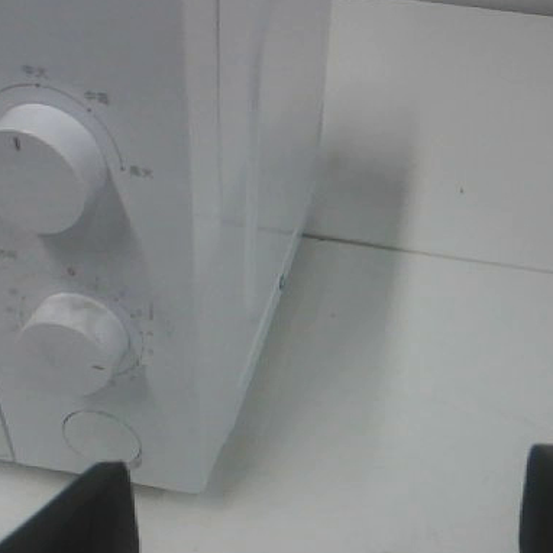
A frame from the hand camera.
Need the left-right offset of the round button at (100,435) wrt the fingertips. My estimate is 89 millimeters left.
